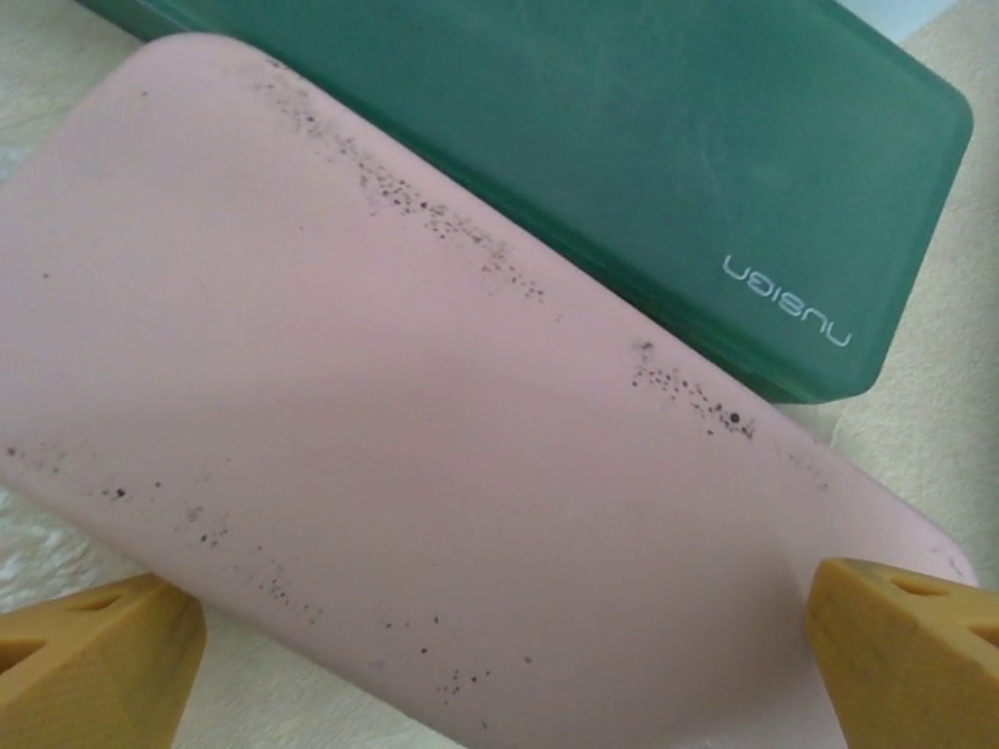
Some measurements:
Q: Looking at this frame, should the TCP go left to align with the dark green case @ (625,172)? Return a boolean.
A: False
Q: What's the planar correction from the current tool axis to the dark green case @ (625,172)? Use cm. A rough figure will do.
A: 2 cm to the right, 6 cm up.
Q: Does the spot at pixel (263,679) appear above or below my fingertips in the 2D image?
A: Below.
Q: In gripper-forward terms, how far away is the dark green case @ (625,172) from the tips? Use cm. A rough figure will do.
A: 4 cm.
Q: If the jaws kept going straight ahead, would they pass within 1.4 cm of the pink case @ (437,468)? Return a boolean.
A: False
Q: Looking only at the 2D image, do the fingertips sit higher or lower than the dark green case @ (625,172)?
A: Lower.
